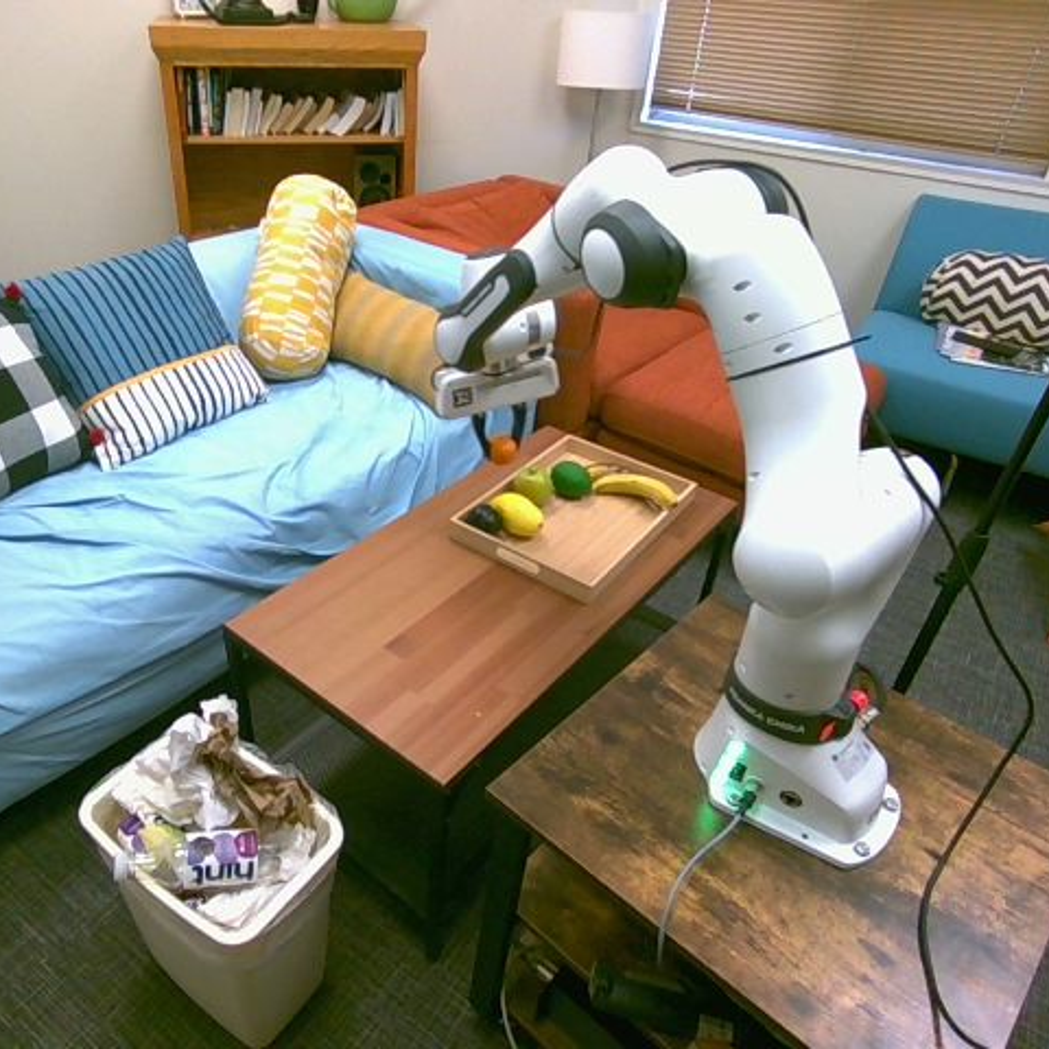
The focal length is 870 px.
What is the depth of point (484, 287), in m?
1.110
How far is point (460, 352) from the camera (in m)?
1.195
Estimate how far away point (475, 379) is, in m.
1.364
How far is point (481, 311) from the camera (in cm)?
112.9
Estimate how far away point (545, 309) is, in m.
1.212
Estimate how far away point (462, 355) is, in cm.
119.5
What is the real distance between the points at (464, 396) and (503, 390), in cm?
6.6
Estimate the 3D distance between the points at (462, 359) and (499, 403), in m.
0.214
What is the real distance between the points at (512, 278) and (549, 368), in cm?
33.9
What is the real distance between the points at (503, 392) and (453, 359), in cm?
20.1
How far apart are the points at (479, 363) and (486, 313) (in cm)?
9.0
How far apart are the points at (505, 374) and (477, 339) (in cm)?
20.9
